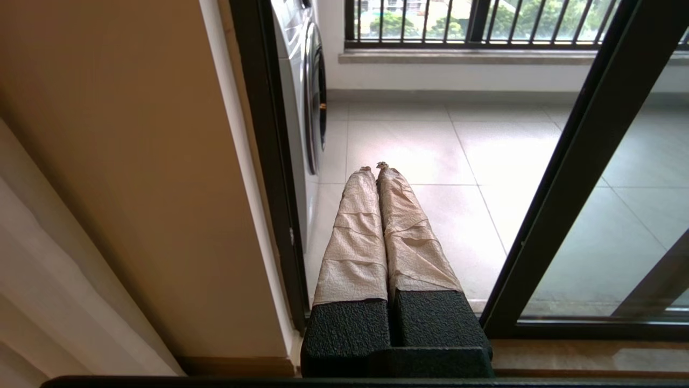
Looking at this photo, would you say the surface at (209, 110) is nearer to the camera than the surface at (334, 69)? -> Yes.
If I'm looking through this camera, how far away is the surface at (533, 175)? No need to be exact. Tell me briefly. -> Looks like 164 cm.
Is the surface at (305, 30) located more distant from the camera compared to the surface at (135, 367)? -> Yes.
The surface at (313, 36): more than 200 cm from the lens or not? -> No.
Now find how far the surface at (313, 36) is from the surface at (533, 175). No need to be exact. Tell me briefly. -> Roughly 122 cm in a straight line.
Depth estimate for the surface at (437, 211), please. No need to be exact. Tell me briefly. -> Around 147 cm.
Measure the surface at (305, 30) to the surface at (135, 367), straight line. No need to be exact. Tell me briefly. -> I'd say 91 cm.
